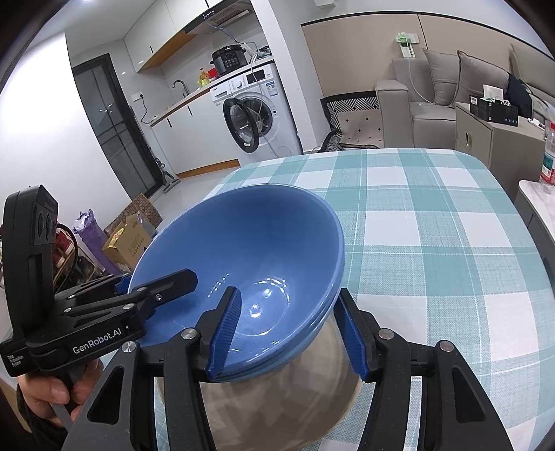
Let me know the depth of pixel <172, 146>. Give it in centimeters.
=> Somewhere near 227.7 centimeters.
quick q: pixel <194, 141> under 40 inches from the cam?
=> no
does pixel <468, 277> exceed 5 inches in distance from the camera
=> yes
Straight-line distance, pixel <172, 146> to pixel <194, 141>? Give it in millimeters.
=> Close to 423 millimeters.
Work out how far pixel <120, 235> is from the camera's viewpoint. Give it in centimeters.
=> The depth is 109.9 centimeters.
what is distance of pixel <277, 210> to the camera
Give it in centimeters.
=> Around 19.3 centimeters.
